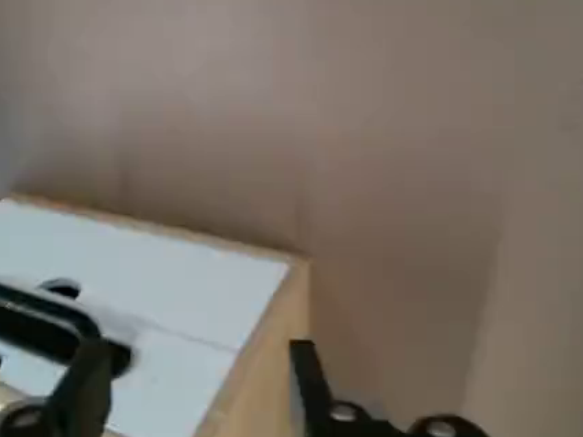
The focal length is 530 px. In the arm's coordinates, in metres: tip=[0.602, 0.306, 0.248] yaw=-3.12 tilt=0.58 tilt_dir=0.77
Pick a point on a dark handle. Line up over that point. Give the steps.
Dark handle: at (8, 303)
Going straight down, the gripper lands at: (379, 93)
Offset right in the image ≈ -0.201 m
Offset up in the image ≈ -0.128 m
Image right, in the arm's axes = (cos(yaw), sin(yaw)) = (cos(-3.12), sin(-3.12)) = (-1.000, -0.022)
Image up, in the arm's axes = (-sin(yaw), cos(yaw)) = (0.022, -1.000)
Move = offset right × image right + offset up × image up = -0.201 × (-1.000, -0.022) + (-0.128) × (0.022, -1.000) = (0.198, 0.132) m
Target = tip + move = (0.602, 0.306) + (0.198, 0.132) = (0.800, 0.438) m
Length of the move = √(0.198² + 0.132²) = 0.238 m
Lined up already (within 0.02 m)? 0.238 ≥ 0.02, so no
